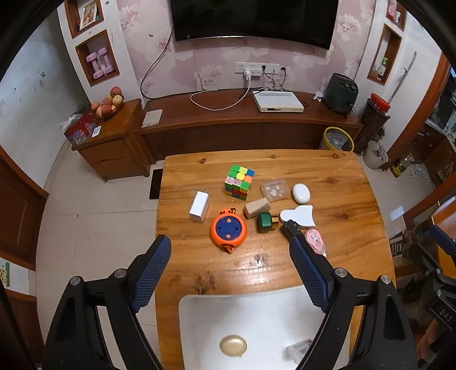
the orange tape measure at column 228, row 229 width (real): 7.4 cm
